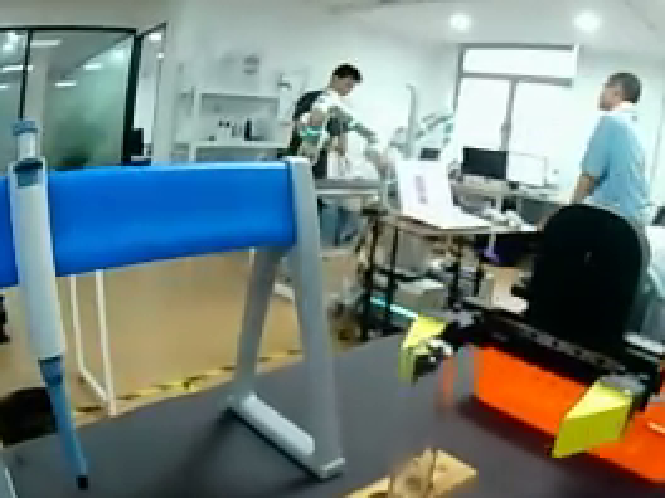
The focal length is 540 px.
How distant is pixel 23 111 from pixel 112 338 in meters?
3.626

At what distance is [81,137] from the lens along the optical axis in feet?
17.746

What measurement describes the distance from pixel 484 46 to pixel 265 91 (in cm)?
284.3

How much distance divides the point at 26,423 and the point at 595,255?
63.22 inches

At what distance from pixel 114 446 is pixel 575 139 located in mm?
5658

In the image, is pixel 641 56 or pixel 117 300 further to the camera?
pixel 641 56

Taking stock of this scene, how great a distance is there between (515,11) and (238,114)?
2699mm

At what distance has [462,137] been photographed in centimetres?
655.0

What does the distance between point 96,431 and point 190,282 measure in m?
3.361

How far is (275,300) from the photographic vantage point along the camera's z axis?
3.472m

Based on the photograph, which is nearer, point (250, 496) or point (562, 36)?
point (250, 496)

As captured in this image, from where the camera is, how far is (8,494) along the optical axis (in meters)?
0.273

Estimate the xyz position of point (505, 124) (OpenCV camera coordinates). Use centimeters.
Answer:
(196.9, -154.3, 603.3)

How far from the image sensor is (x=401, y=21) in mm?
5502

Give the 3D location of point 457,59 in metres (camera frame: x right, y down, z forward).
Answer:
(1.499, -2.529, 6.550)

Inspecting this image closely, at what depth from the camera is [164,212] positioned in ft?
1.221

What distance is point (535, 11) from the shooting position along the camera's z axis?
428.9cm

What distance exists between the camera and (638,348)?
0.277 m

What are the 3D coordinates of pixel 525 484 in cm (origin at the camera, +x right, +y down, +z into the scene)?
(18.0, 22.1, 44.7)

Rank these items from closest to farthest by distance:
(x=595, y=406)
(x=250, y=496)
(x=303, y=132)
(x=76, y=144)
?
(x=595, y=406), (x=250, y=496), (x=303, y=132), (x=76, y=144)

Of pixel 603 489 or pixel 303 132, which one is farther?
pixel 303 132

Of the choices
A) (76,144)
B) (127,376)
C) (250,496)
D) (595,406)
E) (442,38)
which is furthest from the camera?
(442,38)

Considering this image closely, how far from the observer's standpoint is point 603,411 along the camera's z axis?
0.662 feet
